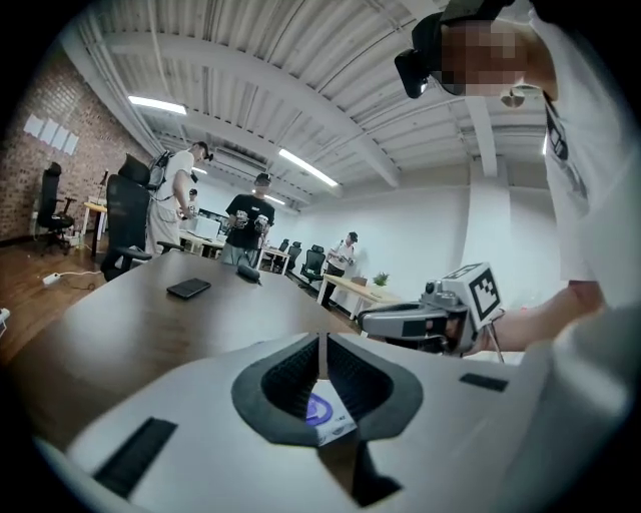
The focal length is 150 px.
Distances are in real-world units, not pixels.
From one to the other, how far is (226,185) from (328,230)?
4068 millimetres

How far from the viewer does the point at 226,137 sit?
2.262 m

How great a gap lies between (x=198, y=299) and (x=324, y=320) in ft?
1.490

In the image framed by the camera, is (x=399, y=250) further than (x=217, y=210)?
No

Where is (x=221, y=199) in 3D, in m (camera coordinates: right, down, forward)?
(-3.598, -2.061, 4.669)

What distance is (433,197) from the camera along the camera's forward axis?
6.601ft

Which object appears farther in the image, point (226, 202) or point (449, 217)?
point (226, 202)

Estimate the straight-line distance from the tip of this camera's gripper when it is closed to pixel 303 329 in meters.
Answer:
0.408

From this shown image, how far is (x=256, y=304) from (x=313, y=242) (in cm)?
387.1

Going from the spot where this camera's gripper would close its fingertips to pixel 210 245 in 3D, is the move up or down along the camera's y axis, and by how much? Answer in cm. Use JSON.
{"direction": "up", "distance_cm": 20.2}

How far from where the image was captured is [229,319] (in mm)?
362

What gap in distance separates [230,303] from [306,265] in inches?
130.62

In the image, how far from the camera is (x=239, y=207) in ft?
4.474

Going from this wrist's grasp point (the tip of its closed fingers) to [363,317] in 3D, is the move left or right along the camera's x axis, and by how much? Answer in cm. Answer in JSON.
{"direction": "right", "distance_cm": 4.6}

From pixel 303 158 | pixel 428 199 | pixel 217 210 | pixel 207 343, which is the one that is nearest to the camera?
pixel 207 343

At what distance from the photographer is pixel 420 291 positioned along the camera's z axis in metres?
1.975

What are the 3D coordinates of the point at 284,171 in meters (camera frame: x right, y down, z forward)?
(-1.052, -2.419, 3.889)

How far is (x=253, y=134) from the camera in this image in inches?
98.08

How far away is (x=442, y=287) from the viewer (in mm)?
190

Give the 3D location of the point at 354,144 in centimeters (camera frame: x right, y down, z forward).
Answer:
(46.3, -163.8, 188.3)

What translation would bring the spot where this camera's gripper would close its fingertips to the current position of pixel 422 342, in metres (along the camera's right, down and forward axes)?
(0.121, 0.057, 0.050)

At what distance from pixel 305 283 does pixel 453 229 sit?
11.798 ft

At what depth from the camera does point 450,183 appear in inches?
70.18

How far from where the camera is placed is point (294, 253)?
14.022ft

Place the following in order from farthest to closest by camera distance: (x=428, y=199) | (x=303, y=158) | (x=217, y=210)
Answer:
(x=217, y=210)
(x=303, y=158)
(x=428, y=199)

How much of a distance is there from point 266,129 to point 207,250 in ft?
8.222

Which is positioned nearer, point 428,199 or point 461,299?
point 461,299
